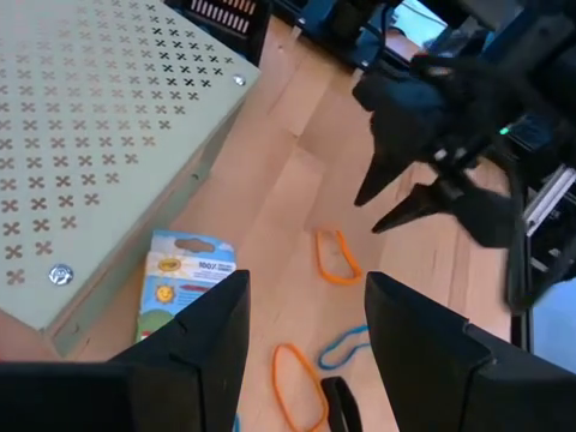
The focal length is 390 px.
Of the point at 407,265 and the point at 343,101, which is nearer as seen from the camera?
the point at 407,265

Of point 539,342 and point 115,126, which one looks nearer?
point 115,126

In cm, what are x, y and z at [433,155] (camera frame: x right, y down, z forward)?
(11.2, -4.7, 30.5)

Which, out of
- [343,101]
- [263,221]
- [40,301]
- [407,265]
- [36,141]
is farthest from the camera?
[343,101]

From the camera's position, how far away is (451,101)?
0.291 m

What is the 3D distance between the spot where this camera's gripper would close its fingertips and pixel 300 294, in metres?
0.262

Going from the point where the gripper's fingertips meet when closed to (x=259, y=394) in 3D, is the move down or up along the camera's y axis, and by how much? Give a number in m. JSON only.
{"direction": "down", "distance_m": 0.122}

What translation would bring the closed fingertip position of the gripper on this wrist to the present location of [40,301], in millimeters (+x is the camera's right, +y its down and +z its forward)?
(-108, 16, 45)

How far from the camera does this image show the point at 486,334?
0.073 meters

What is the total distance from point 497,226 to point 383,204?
0.204 metres

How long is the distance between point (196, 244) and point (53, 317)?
0.162m

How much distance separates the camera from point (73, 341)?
268 mm

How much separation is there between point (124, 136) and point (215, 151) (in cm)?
15.2

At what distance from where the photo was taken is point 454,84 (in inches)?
11.79

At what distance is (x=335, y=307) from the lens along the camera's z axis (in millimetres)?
375

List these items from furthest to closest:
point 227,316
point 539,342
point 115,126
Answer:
point 539,342
point 115,126
point 227,316

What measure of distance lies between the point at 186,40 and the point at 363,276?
0.905ft

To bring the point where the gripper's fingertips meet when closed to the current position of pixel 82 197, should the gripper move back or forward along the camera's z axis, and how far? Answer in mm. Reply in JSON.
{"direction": "forward", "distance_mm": 73}

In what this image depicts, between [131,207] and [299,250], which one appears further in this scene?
[299,250]

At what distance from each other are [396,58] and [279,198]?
34.2 centimetres

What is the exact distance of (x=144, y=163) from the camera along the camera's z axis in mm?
206

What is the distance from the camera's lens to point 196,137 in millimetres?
230

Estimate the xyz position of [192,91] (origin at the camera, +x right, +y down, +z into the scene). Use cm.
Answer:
(-6.1, -7.9, 24.5)

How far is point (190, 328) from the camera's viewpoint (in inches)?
2.73

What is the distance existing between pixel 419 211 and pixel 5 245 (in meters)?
0.292

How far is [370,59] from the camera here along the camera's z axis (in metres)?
0.568

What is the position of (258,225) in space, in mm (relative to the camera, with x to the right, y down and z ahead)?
(-29, 9, 383)
